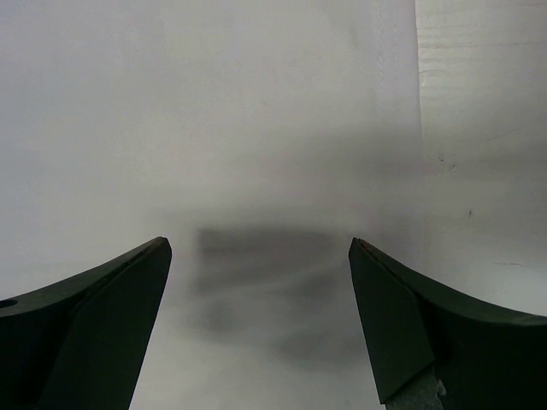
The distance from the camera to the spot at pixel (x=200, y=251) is 17.9 centimeters.
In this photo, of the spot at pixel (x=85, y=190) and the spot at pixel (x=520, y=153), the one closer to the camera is the spot at pixel (x=520, y=153).
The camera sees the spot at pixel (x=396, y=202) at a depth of 15.5 centimeters.
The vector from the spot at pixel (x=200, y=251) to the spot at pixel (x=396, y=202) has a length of 10.2 centimeters.
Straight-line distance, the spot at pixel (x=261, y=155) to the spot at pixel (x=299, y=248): 5.0 centimeters.
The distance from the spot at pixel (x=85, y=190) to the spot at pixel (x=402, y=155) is 16.4 centimeters.
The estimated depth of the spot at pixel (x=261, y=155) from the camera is 16.0 centimeters.
